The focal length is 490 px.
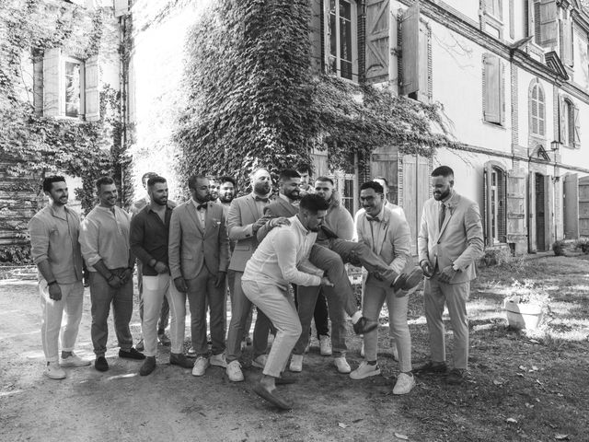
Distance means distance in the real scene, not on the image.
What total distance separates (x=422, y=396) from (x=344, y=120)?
6481 millimetres

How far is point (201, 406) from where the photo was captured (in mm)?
3797

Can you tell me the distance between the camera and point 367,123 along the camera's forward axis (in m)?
9.99

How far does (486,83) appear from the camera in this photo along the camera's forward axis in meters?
14.0

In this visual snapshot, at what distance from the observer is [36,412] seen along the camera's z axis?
368cm

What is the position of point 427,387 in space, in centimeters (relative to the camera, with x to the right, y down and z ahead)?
(115, 143, 423)

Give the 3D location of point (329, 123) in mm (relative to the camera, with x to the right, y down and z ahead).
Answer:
(673, -1844, 9312)

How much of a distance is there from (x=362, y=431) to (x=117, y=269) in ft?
9.13

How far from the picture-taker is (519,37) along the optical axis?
15688mm

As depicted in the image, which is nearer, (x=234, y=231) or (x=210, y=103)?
(x=234, y=231)

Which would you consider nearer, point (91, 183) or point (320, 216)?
point (320, 216)

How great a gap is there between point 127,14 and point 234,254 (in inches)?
419

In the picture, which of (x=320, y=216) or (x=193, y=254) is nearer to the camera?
(x=320, y=216)

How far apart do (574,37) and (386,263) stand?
20.1m

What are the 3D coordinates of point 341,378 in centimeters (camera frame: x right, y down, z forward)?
(43, 142, 445)

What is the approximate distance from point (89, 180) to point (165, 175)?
256cm

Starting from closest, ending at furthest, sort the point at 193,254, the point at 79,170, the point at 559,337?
the point at 193,254, the point at 559,337, the point at 79,170

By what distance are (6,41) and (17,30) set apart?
0.38 metres

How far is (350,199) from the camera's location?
10273 mm

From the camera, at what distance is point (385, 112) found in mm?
10523

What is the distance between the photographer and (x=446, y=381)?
434cm

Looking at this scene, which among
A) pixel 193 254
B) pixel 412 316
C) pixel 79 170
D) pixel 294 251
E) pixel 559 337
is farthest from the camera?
pixel 79 170

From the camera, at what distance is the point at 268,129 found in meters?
8.42
